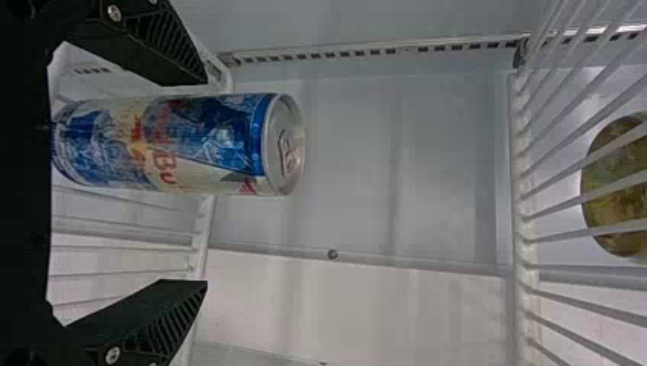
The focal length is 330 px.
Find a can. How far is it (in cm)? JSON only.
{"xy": [212, 145], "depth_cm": 15.1}
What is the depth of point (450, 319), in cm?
25.9
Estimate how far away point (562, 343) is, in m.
0.23
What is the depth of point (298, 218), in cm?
33.1
